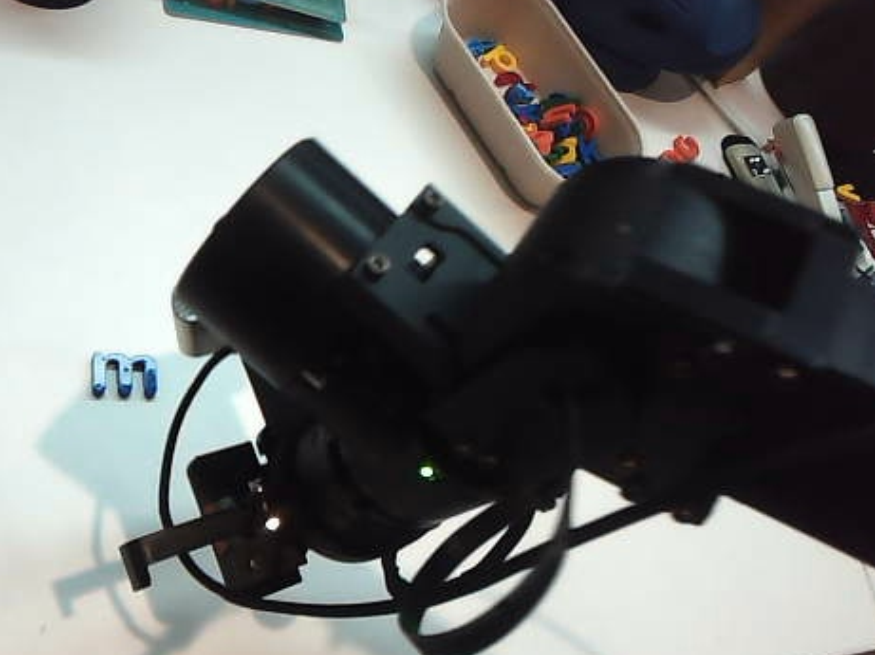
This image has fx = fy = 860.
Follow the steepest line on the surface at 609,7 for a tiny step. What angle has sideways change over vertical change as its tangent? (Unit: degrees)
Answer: 9
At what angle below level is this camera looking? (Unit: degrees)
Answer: 51
